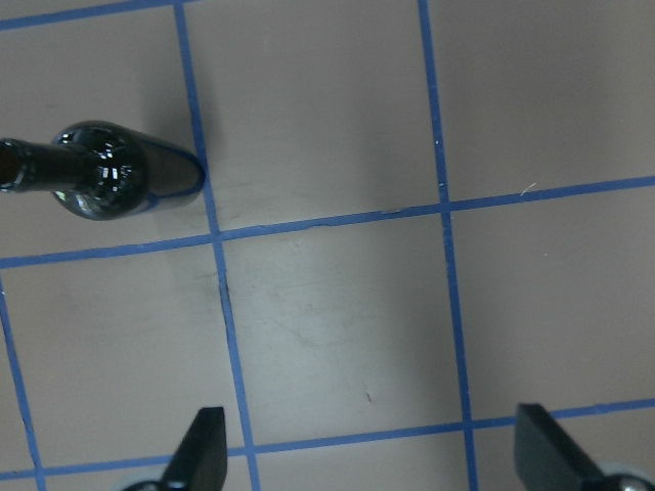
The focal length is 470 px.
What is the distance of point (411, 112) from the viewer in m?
0.476

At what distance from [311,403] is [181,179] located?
27.2 cm

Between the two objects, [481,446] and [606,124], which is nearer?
[606,124]

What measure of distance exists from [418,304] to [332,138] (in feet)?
0.637

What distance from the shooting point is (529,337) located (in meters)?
0.501

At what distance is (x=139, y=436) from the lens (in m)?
0.520

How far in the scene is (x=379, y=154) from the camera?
0.482 metres

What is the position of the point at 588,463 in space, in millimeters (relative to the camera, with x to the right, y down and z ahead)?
(61, 52, 112)

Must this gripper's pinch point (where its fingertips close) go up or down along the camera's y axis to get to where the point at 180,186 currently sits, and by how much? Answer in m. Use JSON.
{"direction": "up", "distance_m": 0.110}

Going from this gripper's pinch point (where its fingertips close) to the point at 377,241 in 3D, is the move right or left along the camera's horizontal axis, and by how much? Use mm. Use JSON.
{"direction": "right", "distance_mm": 35}

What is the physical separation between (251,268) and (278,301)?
4.5 centimetres

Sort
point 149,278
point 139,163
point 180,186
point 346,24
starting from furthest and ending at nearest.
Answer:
point 149,278, point 346,24, point 180,186, point 139,163

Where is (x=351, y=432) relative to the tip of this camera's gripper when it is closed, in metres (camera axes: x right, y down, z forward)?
(0.009, 0.146, 0.356)

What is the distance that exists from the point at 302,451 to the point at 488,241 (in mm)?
303

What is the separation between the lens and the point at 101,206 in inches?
12.80

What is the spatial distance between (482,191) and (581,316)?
0.559 feet

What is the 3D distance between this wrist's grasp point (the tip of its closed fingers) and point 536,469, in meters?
0.054

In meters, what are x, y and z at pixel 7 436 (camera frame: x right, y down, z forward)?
(-0.360, 0.213, 0.522)

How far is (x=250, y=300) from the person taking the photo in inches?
19.71

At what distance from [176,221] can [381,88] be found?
25.0 centimetres

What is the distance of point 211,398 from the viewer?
1.685 ft

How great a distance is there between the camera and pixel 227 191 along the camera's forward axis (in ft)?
1.602

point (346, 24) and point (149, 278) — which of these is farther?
point (149, 278)

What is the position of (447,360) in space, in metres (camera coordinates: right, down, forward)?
(0.124, 0.124, 0.506)

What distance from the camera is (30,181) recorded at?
25.0 cm

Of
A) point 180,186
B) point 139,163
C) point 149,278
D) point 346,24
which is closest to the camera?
point 139,163
